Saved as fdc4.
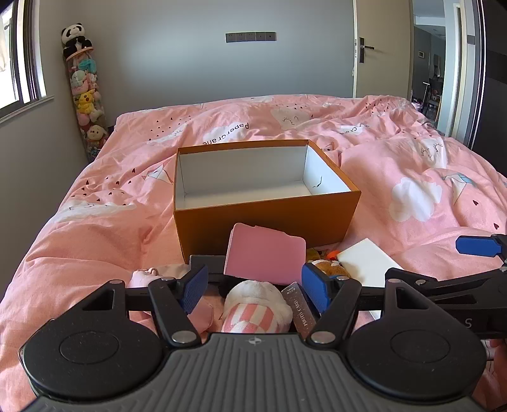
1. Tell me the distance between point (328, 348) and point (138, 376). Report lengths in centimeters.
That's roughly 5.0 cm.
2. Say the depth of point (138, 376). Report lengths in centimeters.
Approximately 4.0 cm.
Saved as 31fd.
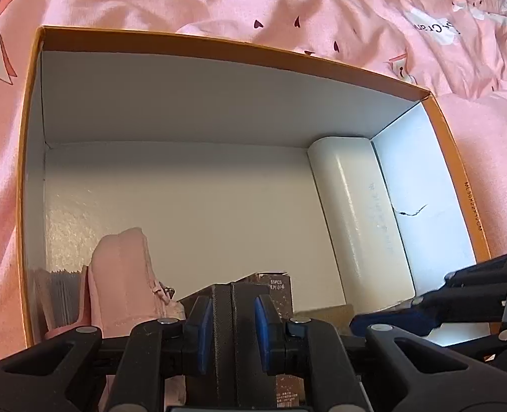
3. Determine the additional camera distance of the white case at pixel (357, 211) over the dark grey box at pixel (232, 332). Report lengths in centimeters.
The white case at pixel (357, 211) sits 17.2 cm further back.
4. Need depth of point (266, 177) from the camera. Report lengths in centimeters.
The camera is 30.5 cm from point (266, 177).
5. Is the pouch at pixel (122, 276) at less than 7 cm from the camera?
Nope
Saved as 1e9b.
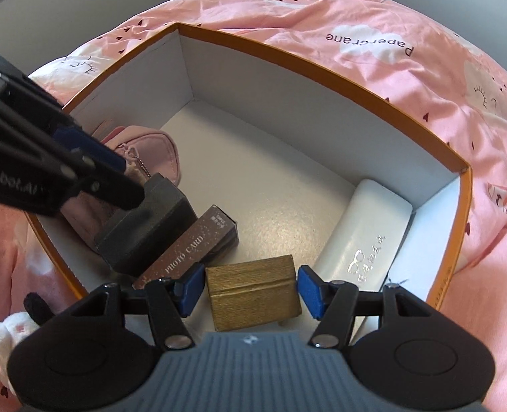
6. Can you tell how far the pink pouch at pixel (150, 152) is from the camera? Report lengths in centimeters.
19.5 cm, roughly.
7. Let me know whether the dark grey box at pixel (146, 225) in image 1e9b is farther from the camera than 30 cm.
Nope
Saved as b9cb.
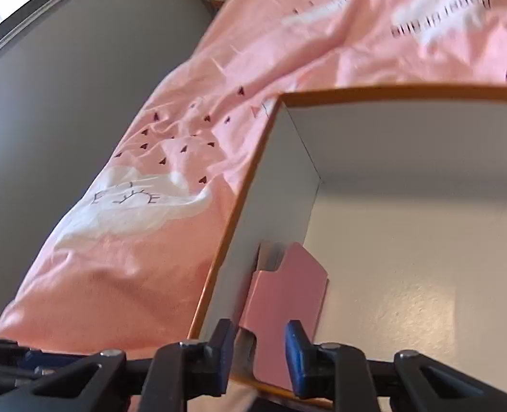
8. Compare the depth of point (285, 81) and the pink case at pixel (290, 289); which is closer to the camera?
The pink case at pixel (290, 289).
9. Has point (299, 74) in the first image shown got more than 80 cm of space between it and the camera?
Yep
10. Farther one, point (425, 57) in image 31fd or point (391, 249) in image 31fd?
Point (425, 57) in image 31fd, it's more distant.
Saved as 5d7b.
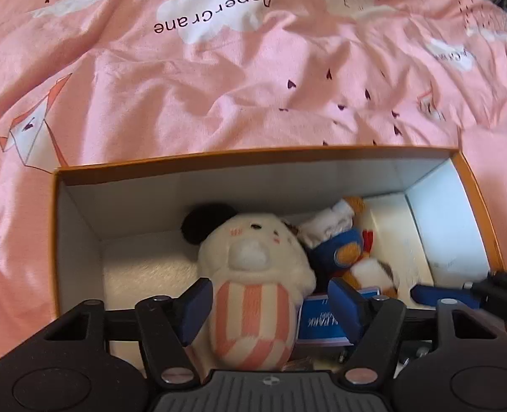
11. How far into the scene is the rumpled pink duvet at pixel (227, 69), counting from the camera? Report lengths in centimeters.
35.9 cm or so.
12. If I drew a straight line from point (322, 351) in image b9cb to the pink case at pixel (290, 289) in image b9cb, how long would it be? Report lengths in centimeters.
Straight line: 15.0 cm.
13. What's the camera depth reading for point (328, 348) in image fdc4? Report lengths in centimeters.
Approximately 5.5 cm.
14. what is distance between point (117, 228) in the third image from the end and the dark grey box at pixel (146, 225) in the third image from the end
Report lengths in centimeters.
About 2.5 cm, straight-line.
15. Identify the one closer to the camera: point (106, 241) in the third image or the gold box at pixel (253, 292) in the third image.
The gold box at pixel (253, 292) in the third image sits closer.
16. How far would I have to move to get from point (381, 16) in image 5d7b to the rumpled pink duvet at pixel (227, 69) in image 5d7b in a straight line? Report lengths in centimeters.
Roughly 38.8 cm.
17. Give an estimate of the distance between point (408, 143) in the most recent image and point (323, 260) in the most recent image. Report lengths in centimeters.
Just about 19.8 cm.
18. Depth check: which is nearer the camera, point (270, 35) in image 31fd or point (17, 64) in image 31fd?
Closer: point (17, 64) in image 31fd
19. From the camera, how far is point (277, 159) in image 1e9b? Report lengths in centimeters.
25.0 cm from the camera.
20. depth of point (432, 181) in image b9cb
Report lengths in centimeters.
The depth is 28.4 cm.
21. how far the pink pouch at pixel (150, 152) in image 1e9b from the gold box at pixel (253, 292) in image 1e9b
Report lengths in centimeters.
Somewhere around 15.1 cm.
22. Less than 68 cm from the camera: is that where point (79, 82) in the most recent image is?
Yep
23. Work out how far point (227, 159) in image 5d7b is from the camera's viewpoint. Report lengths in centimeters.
16.9 cm from the camera.
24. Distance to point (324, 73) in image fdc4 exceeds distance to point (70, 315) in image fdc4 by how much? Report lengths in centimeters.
Point (324, 73) in image fdc4 is farther by 143.6 cm.
